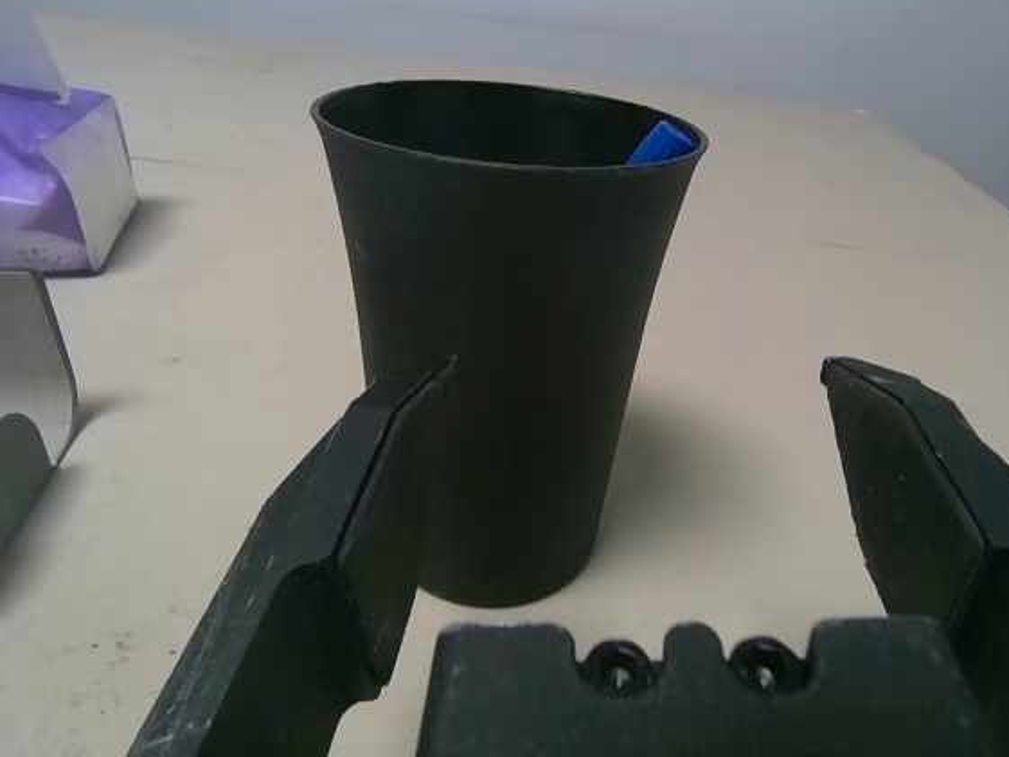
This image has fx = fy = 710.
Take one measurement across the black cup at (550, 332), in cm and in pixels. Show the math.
Real size: about 12.1 cm
Edges: (499, 83), (594, 540)
Size in pixels = sqrt((594 - 499)^2 + (540 - 83)^2) = 467 px
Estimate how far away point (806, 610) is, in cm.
18.4
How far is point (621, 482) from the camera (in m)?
0.223
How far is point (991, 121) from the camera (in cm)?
133.5
